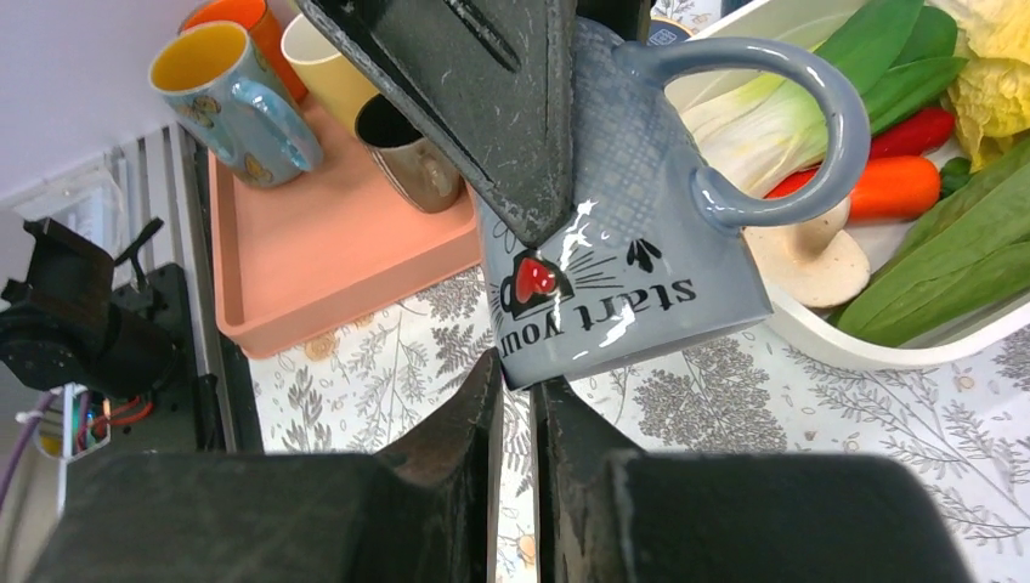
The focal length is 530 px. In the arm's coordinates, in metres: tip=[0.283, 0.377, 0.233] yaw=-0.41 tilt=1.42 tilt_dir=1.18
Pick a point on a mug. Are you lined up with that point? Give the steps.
Mug: pixel (632, 267)
Spot straight below the gripper: (517, 362)
Error right in the picture ≈ 0.032 m
Error up in the picture ≈ 0.000 m
Picture right, in the arm's axes = (cos(yaw), sin(yaw)) = (cos(-0.41), sin(-0.41)) = (0.917, -0.399)
Picture up, in the arm's axes = (-sin(yaw), cos(yaw)) = (0.399, 0.917)
Move = error right × picture right + error up × picture up = 0.032 × (0.917, -0.399) + 0.000 × (0.399, 0.917) = (0.029, -0.013) m
New position = tip + move = (0.283, 0.377) + (0.029, -0.013) = (0.312, 0.364) m
Distance to move = √(0.029² + (-0.013)²) = 0.032 m
Lined up (within 0.02 m)? 0.032 ≥ 0.02, so no
